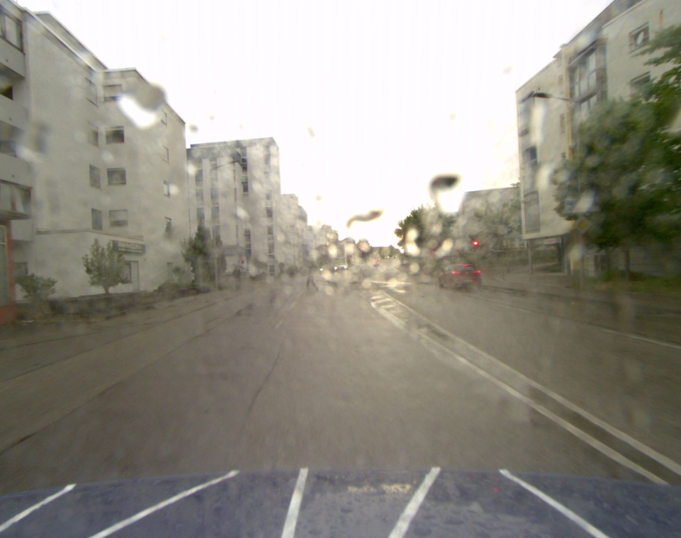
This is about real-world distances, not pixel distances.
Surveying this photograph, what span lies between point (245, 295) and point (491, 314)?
1415 cm

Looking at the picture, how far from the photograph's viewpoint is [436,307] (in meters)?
15.3

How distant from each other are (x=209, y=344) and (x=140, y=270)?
1804 cm

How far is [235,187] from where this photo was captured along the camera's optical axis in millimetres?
56136

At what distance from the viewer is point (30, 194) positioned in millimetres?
17969

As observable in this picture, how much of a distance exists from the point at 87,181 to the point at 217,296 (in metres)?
11.0

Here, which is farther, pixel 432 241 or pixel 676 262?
pixel 432 241

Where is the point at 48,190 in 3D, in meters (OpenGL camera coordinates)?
(-15.36, 4.09, -18.95)

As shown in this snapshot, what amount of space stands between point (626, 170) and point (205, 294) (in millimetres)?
19962

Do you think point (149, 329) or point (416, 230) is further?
point (416, 230)

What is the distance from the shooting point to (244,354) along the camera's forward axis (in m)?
7.59

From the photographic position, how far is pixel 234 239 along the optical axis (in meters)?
55.5

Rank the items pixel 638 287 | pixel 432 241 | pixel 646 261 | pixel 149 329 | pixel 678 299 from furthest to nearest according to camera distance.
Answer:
1. pixel 432 241
2. pixel 646 261
3. pixel 638 287
4. pixel 678 299
5. pixel 149 329

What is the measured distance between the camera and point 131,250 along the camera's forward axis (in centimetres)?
2210

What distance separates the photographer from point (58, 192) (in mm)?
19775

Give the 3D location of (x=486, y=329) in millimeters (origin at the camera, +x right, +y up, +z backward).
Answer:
(3494, -1490, -9931)

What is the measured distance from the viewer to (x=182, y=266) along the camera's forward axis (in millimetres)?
30738

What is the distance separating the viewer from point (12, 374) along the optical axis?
234 inches

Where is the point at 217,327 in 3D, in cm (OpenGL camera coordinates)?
(-355, -165, -1069)

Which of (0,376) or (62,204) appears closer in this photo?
(0,376)

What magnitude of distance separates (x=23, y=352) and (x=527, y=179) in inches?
1359

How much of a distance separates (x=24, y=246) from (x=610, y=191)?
27024 millimetres

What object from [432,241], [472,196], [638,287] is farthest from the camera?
[472,196]
